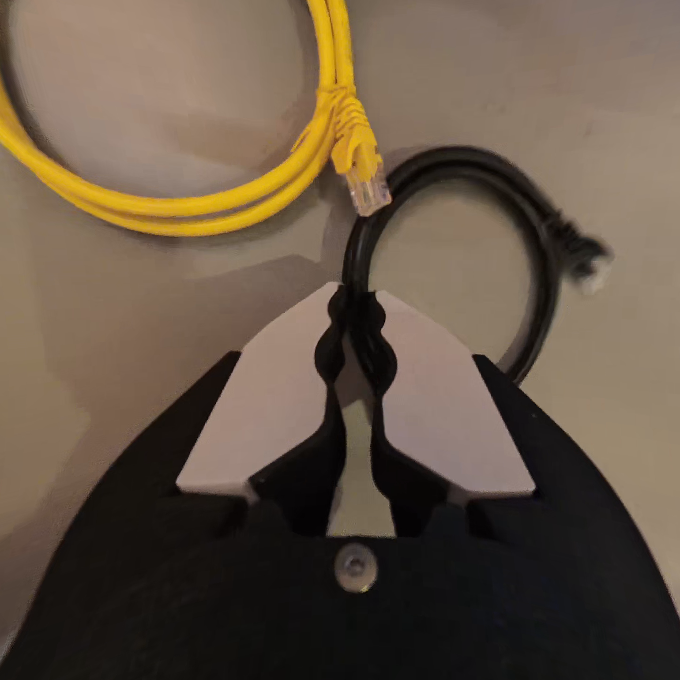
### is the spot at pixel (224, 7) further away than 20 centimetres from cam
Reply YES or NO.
NO

